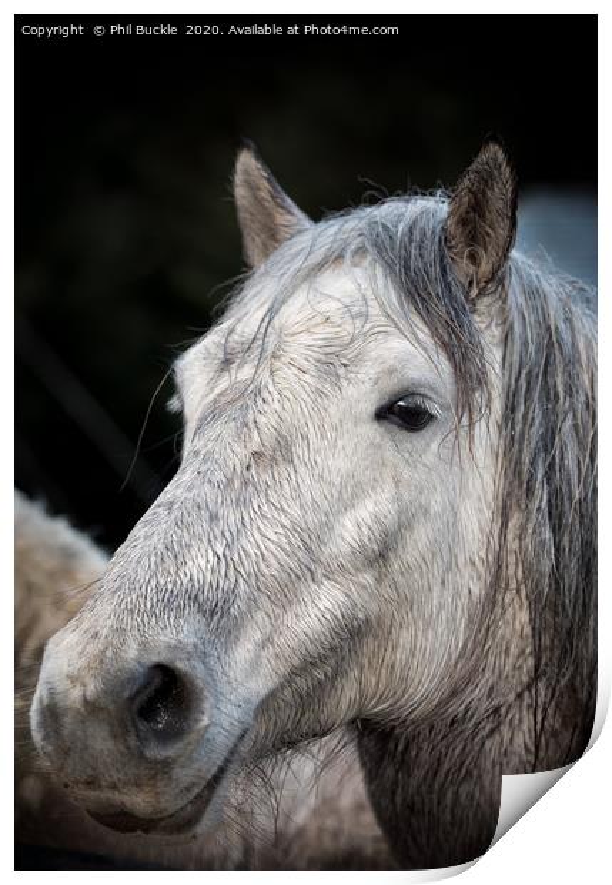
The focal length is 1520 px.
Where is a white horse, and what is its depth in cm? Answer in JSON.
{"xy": [357, 533], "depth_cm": 126.3}
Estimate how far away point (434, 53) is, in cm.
145.2
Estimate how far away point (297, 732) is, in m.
1.28
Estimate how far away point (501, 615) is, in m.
1.36
